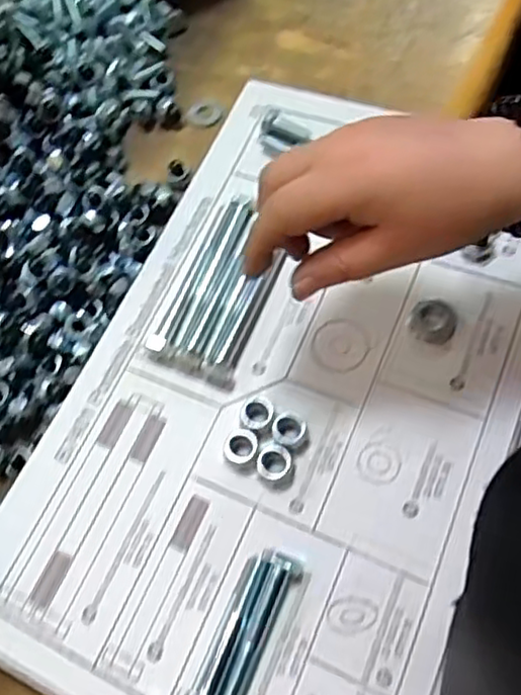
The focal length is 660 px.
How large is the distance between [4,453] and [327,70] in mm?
344

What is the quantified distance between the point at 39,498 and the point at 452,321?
24.2 centimetres

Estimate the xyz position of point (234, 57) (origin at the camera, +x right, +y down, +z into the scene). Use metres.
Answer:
(-0.020, -0.217, 0.490)

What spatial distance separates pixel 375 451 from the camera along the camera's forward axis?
0.350 metres

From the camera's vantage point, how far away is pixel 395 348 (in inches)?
14.62

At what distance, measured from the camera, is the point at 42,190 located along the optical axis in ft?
1.355

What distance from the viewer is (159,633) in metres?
0.318

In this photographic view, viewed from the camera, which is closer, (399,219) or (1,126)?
(399,219)

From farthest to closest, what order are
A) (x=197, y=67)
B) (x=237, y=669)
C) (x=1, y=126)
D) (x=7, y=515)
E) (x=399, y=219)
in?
(x=197, y=67)
(x=1, y=126)
(x=7, y=515)
(x=237, y=669)
(x=399, y=219)

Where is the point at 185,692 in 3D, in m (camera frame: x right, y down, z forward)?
(-0.035, 0.156, 0.306)

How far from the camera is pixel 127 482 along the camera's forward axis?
0.349 meters

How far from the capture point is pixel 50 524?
0.342 meters

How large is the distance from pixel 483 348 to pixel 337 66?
0.791ft

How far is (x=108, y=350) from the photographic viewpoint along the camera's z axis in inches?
15.19

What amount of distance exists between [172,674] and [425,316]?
0.726 ft

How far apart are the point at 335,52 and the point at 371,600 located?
1.229 feet

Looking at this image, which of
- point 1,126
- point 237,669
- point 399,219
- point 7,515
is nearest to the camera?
point 399,219

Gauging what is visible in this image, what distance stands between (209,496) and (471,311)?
0.173m

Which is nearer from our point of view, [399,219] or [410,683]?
[399,219]

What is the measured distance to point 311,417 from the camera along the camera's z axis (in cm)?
35.9

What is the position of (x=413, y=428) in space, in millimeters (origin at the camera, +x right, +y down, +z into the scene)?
(77, 41, 353)

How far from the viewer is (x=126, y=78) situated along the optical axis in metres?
0.483
